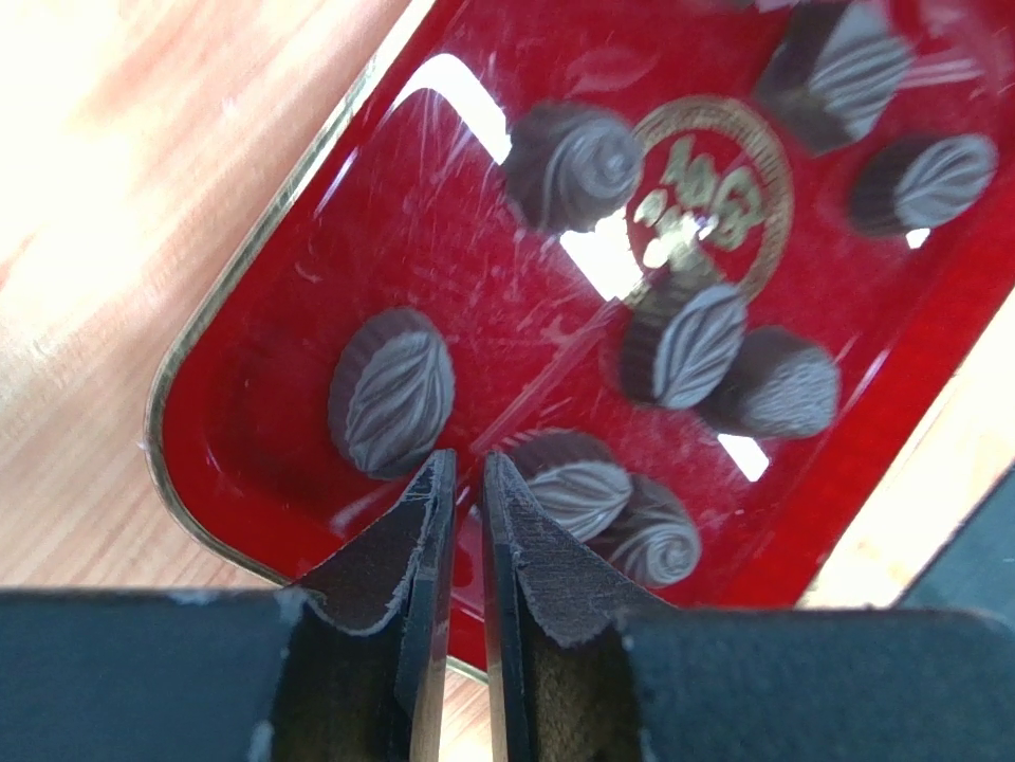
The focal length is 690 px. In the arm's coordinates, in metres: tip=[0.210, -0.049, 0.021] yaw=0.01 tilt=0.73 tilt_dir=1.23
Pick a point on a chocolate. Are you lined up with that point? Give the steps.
Chocolate: pixel (390, 405)
Where the gripper would land if it went straight down: (451, 456)
Error right in the image ≈ -0.017 m
Error up in the image ≈ 0.016 m
Image right, in the arm's axes = (cos(yaw), sin(yaw)) = (cos(0.01), sin(0.01)) = (1.000, 0.010)
Image up, in the arm's axes = (-sin(yaw), cos(yaw)) = (-0.010, 1.000)
Move = error right × image right + error up × image up = -0.017 × (1.000, 0.010) + 0.016 × (-0.010, 1.000) = (-0.017, 0.016) m
Target = tip + move = (0.210, -0.049) + (-0.017, 0.016) = (0.193, -0.033) m
Length of the move = √((-0.017)² + 0.016²) = 0.023 m
Lined up (within 0.02 m)? 0.023 ≥ 0.02, so no
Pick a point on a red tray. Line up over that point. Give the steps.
Red tray: pixel (390, 231)
Where the gripper would land if it went straight down: (451, 456)
Error right in the image ≈ -0.014 m
Error up in the image ≈ 0.052 m
Image right, in the arm's axes = (cos(yaw), sin(yaw)) = (cos(0.01), sin(0.01)) = (1.000, 0.010)
Image up, in the arm's axes = (-sin(yaw), cos(yaw)) = (-0.010, 1.000)
Move = error right × image right + error up × image up = -0.014 × (1.000, 0.010) + 0.052 × (-0.010, 1.000) = (-0.015, 0.052) m
Target = tip + move = (0.210, -0.049) + (-0.015, 0.052) = (0.195, 0.003) m
Length of the move = √((-0.015)² + 0.052²) = 0.054 m
Already lined up (within 0.02 m)? 0.054 ≥ 0.02, so no
